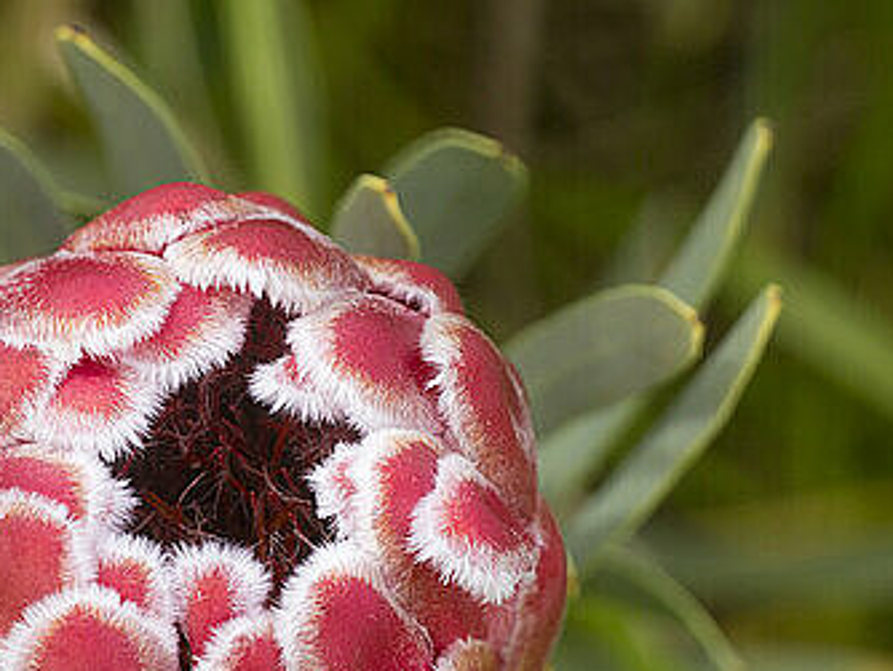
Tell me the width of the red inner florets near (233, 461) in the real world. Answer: I'd estimate 2.0 cm.
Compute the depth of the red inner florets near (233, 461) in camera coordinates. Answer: 22.3 cm.
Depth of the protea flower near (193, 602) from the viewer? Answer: Somewhere near 21.4 cm.
